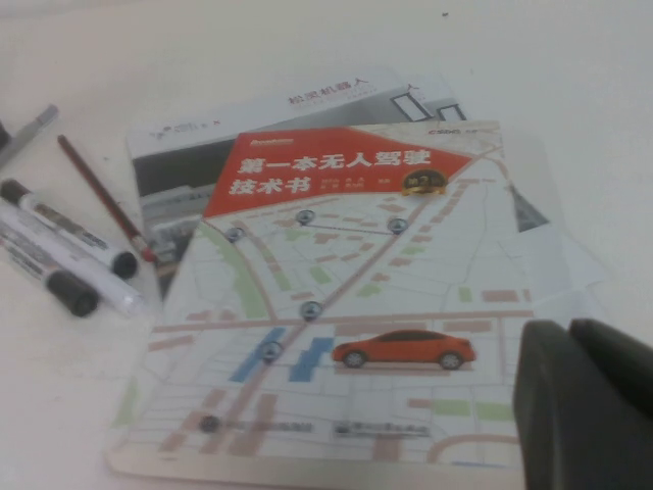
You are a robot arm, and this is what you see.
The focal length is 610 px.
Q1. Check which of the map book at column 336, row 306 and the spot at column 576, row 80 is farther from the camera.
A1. The spot at column 576, row 80.

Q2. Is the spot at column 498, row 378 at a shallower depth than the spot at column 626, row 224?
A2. Yes.

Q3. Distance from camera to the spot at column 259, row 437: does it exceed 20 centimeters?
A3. Yes.

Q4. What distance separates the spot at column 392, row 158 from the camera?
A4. 38.5 centimeters.

